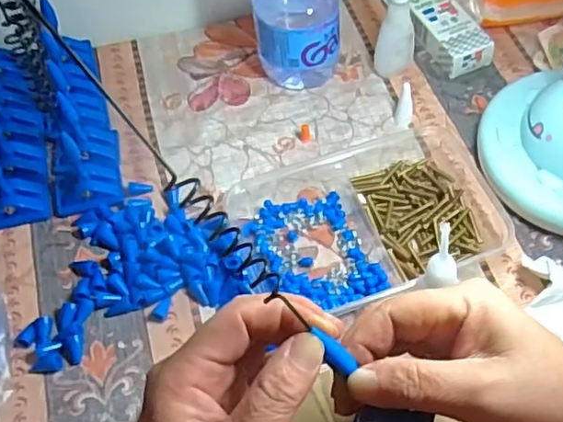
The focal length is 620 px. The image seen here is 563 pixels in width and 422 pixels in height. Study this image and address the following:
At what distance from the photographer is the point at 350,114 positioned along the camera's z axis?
0.50 meters

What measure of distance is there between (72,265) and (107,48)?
0.723 feet

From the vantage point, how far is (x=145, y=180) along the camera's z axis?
465 mm

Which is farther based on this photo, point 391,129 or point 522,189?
point 391,129

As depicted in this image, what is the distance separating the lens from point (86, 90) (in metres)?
0.52

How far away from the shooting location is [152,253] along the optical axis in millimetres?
418

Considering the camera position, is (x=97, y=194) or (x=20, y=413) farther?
(x=97, y=194)

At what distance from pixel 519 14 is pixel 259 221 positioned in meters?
0.31

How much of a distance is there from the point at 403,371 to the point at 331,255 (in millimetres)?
181

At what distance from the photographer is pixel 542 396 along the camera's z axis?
225 millimetres

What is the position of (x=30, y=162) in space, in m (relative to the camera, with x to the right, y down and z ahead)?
(-0.179, -0.034, 0.480)

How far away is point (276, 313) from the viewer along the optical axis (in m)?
0.26

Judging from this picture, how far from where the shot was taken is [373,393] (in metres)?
0.24

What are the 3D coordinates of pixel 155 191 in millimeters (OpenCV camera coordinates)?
(-88, -13, 458)

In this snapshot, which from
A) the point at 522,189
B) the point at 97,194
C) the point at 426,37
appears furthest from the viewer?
the point at 426,37

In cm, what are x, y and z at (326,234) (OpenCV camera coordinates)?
(3.1, 1.7, 42.7)

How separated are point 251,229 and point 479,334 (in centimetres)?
21.0

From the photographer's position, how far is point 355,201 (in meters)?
0.43

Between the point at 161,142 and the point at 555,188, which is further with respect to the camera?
the point at 161,142

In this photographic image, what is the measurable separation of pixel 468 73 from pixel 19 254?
364 mm

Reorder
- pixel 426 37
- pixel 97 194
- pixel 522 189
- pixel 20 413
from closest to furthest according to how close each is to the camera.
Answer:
pixel 20 413 < pixel 522 189 < pixel 97 194 < pixel 426 37

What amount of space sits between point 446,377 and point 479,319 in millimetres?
28

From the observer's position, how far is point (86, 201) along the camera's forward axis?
0.45 m
